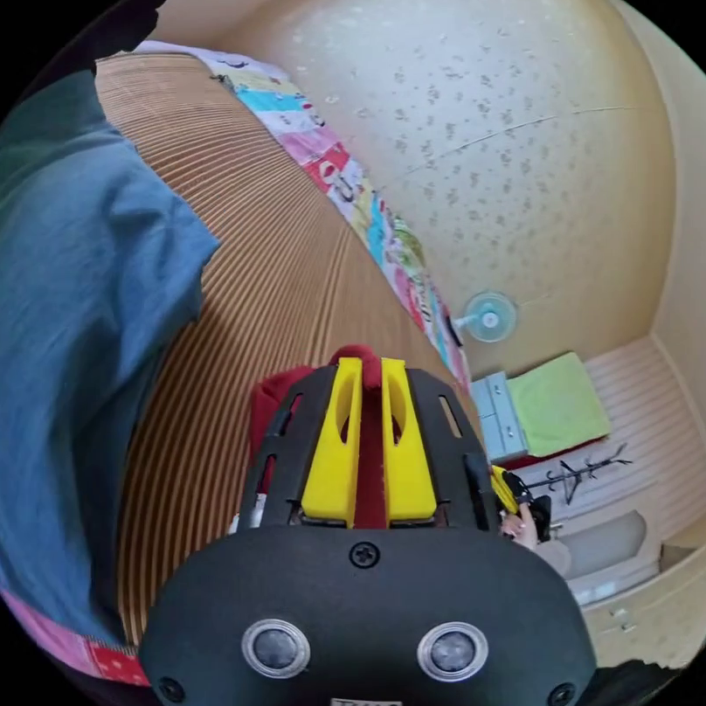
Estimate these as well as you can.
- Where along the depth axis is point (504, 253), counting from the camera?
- Its depth is about 139.0 cm.
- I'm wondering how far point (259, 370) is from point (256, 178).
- Best guess: 36.0 cm.
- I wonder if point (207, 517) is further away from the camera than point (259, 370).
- no
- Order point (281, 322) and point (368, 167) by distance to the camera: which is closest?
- Closer: point (281, 322)
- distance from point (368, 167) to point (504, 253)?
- 104.7 cm or so.
